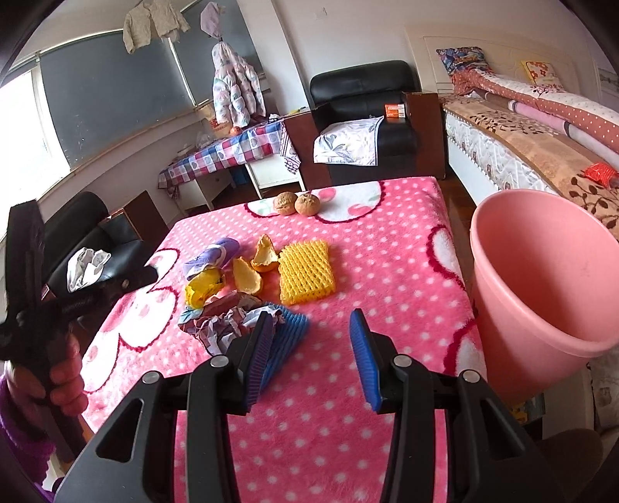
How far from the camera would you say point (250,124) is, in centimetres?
159.3 cm
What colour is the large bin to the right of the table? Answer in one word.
Pink
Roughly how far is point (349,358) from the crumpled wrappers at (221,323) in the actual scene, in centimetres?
10.0 cm
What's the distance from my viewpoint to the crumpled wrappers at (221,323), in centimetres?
16.0 cm
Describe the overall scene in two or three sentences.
A gripper with dark jaws reaches over a cloth-covered table in a bedroom, where crumpled wrappers, pieces of peel, a textured sponge-like block and two round brown items that look like walnuts are lying. A large bin stands beside the table, and a bed, dark armchairs and a desk by the window are in the background. A person's hand holding a black device is visible at the left edge.
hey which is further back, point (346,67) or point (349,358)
point (346,67)
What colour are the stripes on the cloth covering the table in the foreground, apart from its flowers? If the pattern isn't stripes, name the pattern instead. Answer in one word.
Dots
